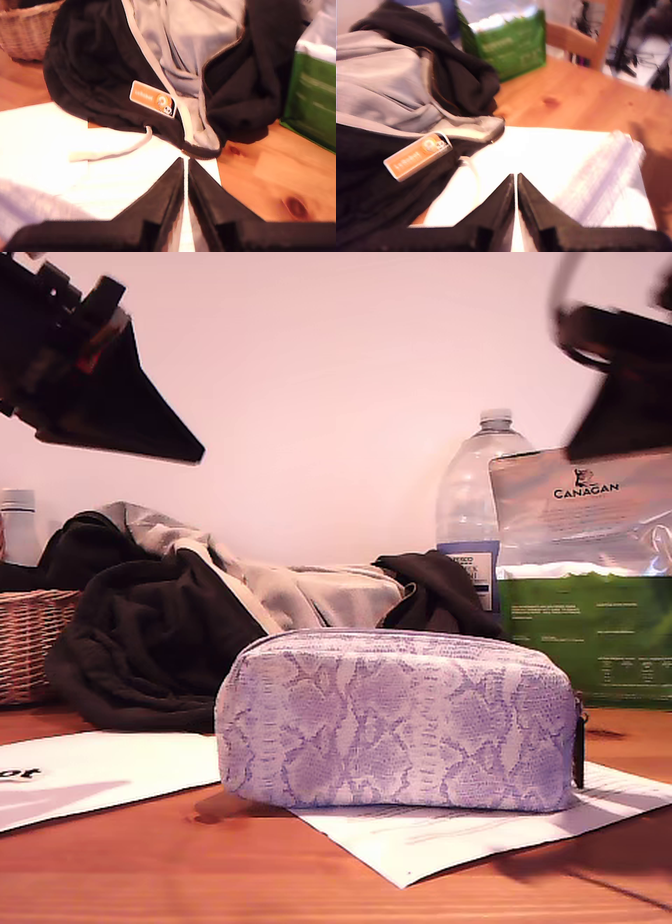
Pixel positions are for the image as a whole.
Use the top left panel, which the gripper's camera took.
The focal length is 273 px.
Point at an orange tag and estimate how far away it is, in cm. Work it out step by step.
Pixel: (152, 98)
Opposite edges: (150, 109), (158, 89)
Apparent size = √((158 - 150)² + (109 - 89)²) = 22 px
Real size ≈ 3.7 cm
Depth = focal length · real size / apparent size = 273 · 3.7 / 22 = 45.9 cm
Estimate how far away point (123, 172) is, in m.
0.369
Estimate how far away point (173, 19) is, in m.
0.443
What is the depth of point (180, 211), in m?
0.113
